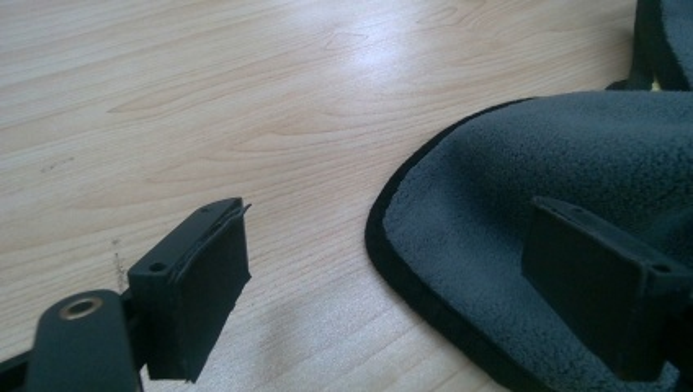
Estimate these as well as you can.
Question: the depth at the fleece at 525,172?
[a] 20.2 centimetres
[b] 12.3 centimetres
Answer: b

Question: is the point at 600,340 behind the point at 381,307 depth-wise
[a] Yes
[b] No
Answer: b

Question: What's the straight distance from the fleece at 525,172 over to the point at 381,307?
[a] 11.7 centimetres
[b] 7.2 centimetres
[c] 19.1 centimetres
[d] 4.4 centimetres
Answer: b

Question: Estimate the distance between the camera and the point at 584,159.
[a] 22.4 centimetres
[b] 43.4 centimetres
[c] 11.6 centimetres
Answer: c

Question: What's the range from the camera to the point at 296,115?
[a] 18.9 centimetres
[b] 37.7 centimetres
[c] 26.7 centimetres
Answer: a

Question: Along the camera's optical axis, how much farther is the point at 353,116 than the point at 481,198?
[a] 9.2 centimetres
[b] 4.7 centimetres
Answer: b

